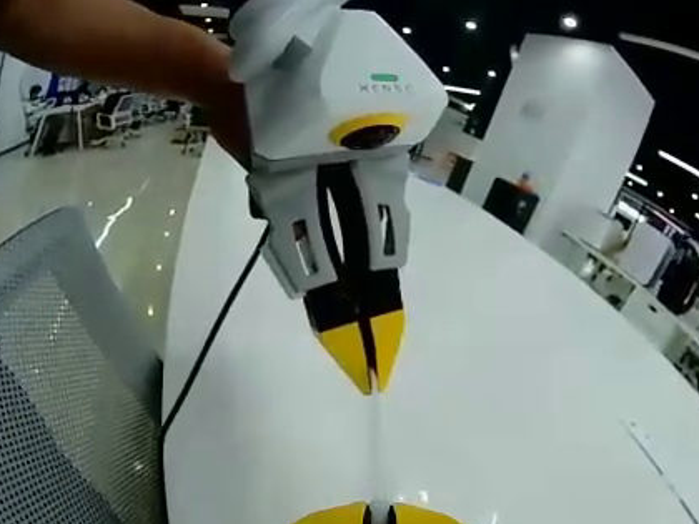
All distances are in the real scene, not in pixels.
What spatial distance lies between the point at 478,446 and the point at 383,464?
10.7 centimetres

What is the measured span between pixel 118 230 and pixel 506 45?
469.8 cm

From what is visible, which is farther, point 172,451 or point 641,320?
point 641,320

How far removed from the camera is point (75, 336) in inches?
7.59

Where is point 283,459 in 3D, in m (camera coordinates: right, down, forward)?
(-0.052, 0.145, 0.227)

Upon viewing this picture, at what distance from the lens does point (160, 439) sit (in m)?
0.215

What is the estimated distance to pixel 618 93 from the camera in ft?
6.175

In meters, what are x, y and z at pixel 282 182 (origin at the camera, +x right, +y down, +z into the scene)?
(-0.032, -0.038, 0.160)

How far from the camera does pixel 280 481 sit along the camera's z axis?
0.687 ft

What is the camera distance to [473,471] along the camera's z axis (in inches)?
10.07

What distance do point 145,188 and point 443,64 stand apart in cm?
442.6

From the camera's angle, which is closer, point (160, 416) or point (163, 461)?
point (163, 461)

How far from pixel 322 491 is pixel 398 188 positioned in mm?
209

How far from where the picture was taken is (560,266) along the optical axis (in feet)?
3.708

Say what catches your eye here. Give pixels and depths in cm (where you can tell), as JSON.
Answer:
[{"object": "bag", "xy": [375, 448]}, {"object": "black cable", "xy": [223, 313]}, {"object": "table", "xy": [560, 423], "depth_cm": 34.3}]

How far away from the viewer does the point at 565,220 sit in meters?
2.330

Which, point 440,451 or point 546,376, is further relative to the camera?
point 546,376

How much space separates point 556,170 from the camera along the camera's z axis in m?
2.206
